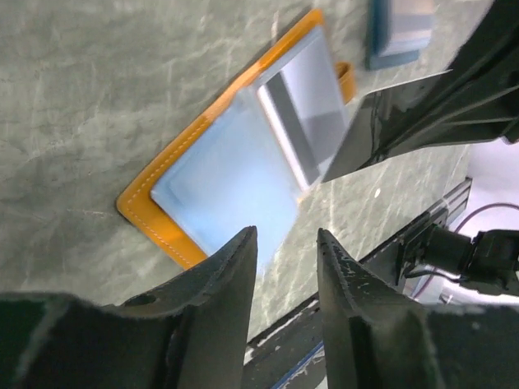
Fingertips to the orange cover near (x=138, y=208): how far in metres?
Answer: 0.066
